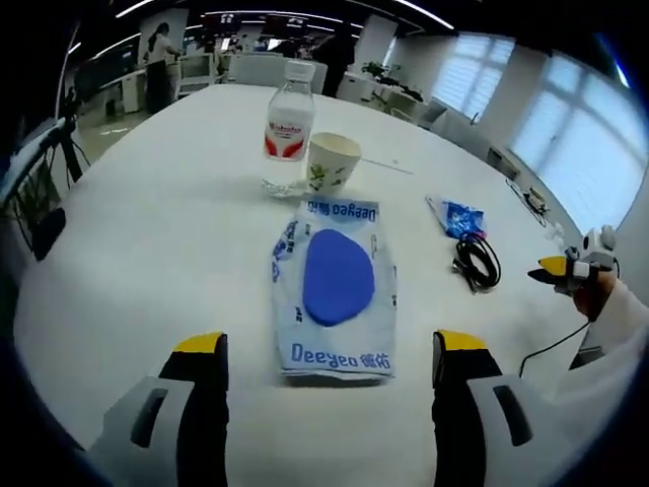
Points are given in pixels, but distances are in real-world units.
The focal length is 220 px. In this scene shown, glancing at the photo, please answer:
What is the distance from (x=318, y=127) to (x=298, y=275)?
1.445 ft

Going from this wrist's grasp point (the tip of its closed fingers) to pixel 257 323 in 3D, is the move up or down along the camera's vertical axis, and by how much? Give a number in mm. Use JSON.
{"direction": "down", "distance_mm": 23}

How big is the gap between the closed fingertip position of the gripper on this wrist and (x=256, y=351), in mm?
81

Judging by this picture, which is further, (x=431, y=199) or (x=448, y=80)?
(x=448, y=80)

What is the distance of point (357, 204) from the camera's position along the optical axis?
0.891 ft

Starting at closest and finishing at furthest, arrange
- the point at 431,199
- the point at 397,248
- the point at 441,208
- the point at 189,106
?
the point at 397,248 < the point at 441,208 < the point at 431,199 < the point at 189,106

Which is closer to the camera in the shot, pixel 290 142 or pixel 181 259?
pixel 181 259

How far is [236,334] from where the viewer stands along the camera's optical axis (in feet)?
0.530

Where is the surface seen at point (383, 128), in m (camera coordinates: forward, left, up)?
(0.666, -0.187, 0.397)

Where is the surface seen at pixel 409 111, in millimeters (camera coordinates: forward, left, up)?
(2628, -1173, 1944)

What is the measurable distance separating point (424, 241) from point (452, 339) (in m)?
0.242

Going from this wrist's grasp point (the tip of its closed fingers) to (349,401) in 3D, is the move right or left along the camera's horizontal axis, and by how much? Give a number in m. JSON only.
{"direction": "right", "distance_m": 0.019}

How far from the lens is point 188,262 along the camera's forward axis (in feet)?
0.618

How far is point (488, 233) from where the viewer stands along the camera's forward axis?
0.406 metres

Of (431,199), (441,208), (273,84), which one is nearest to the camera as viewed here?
(441,208)

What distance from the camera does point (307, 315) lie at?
0.606 ft

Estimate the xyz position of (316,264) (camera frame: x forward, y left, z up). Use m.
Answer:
(0.219, 0.014, -0.024)

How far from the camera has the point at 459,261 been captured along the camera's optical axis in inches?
11.13

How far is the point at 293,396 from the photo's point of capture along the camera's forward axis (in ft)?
0.459

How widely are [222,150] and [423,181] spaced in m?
0.435

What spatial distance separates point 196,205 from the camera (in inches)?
9.39

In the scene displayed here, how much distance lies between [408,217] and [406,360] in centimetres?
23.1

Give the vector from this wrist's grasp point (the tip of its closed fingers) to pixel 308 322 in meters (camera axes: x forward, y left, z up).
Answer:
(0.055, 0.017, -0.021)

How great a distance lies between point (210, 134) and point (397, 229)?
0.417 meters

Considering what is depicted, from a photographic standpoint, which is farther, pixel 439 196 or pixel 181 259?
pixel 439 196

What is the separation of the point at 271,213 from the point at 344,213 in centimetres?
9.3

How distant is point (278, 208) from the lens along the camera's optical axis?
273 millimetres
